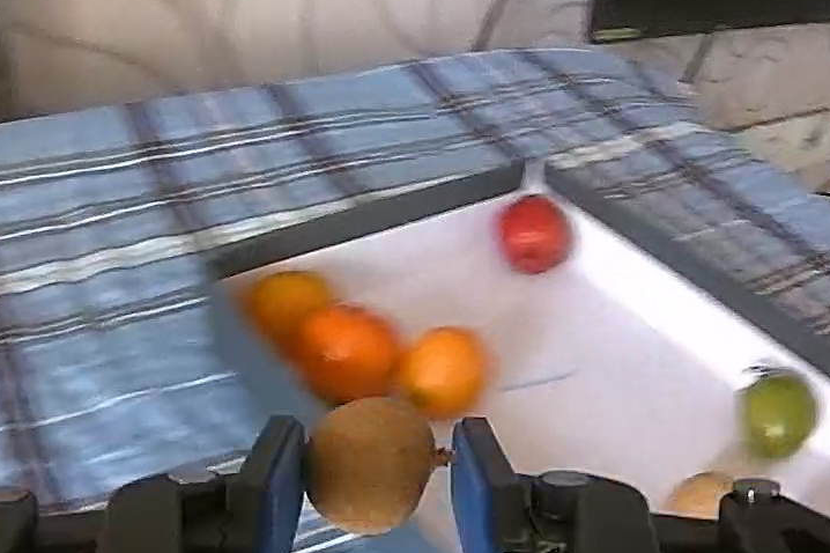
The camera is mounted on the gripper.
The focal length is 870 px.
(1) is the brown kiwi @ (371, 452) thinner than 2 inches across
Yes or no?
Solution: Yes
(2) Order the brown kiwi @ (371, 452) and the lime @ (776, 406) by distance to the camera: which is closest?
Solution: The brown kiwi
